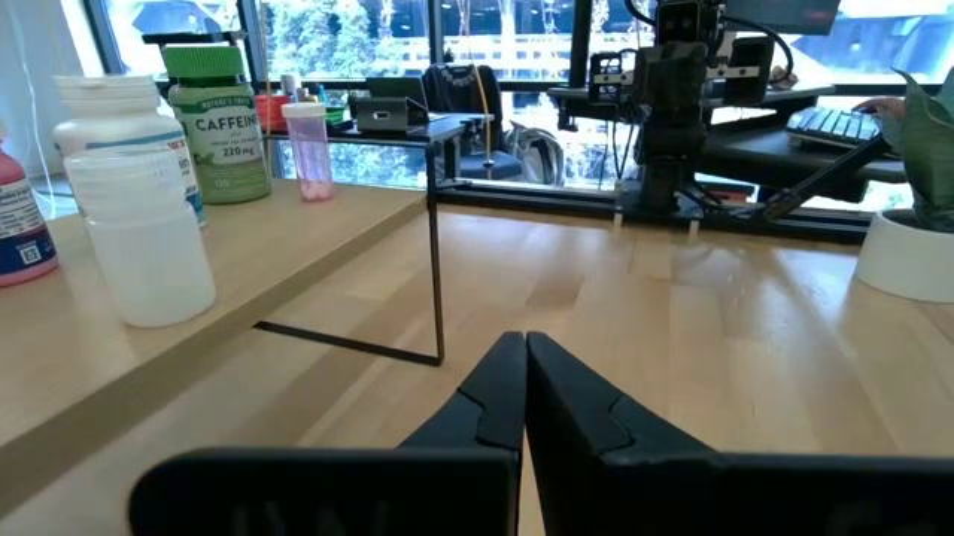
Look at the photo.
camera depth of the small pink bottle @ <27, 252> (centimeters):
21.5
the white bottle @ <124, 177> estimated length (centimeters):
6.6
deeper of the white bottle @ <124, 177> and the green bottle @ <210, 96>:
green bottle
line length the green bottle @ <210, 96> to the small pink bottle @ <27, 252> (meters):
0.135
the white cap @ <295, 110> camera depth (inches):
11.8
